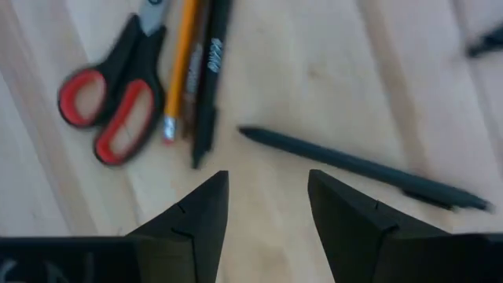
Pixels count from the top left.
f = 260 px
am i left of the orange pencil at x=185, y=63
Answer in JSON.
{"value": false}
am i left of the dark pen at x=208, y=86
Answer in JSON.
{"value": false}
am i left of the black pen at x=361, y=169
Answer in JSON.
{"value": true}
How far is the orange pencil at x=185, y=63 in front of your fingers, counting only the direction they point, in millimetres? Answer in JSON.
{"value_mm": 75}
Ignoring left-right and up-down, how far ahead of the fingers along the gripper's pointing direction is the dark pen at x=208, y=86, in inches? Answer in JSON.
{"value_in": 2.6}
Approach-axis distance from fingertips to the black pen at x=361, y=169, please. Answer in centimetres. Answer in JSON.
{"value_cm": 3.7}
